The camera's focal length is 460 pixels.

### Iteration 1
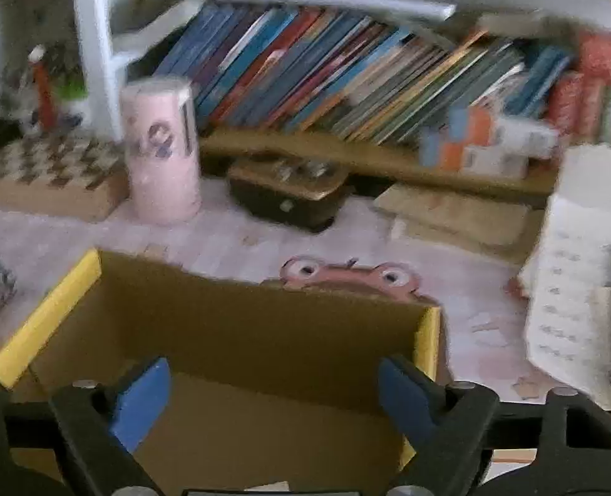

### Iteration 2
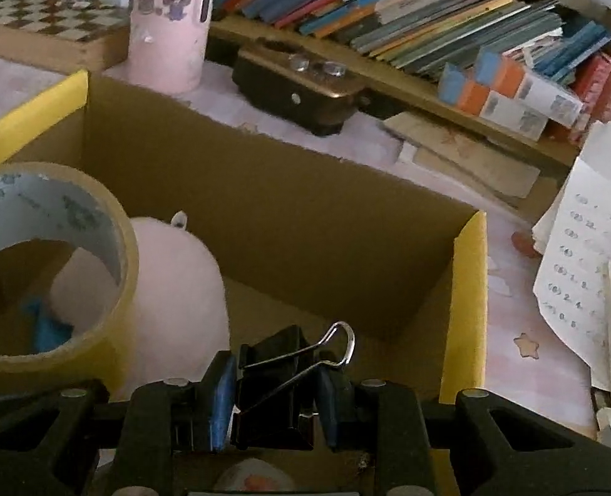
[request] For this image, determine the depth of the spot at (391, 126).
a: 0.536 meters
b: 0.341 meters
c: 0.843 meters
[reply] a: 0.536 meters
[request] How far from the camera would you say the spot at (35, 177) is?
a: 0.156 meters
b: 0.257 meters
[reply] a: 0.156 meters
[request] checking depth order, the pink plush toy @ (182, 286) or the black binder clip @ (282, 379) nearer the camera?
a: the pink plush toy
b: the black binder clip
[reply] b: the black binder clip
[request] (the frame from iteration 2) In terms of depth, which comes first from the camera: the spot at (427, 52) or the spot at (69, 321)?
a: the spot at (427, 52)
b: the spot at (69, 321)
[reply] b: the spot at (69, 321)
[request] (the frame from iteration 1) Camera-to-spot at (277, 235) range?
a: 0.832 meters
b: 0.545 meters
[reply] b: 0.545 meters
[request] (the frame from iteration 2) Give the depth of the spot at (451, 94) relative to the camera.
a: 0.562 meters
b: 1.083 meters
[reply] a: 0.562 meters
